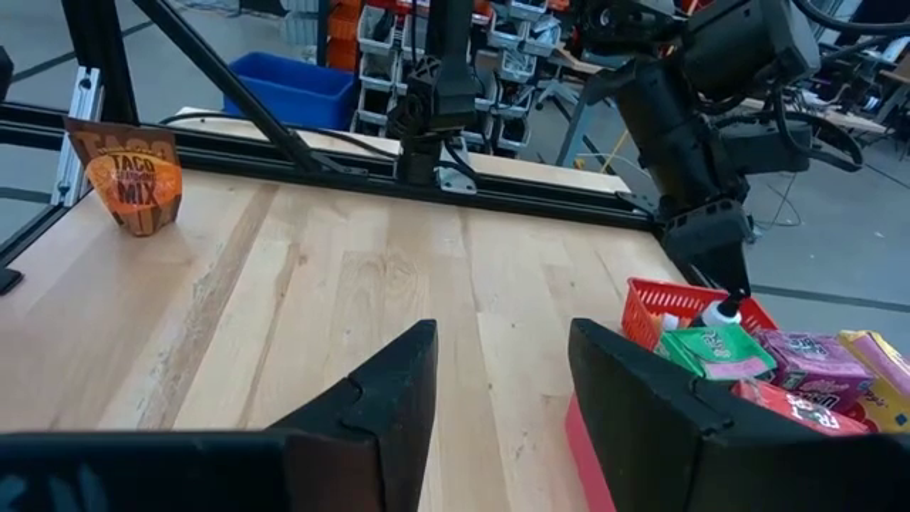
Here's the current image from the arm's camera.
Can you estimate how wide the taco mix packet actually is?
Best guess: 8.4 centimetres.

How far off is the taco mix packet from whoever took this picture?
The depth is 40.8 centimetres.

